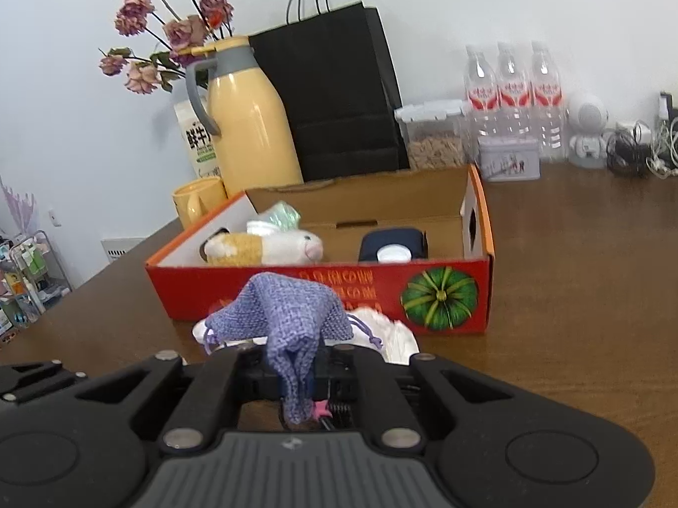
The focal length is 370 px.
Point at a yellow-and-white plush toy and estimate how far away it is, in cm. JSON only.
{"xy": [286, 248], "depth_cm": 37.6}
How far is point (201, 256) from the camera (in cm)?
43.9
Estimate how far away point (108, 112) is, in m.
1.048
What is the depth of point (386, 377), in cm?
8.0
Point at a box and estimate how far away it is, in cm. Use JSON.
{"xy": [443, 203], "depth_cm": 44.2}
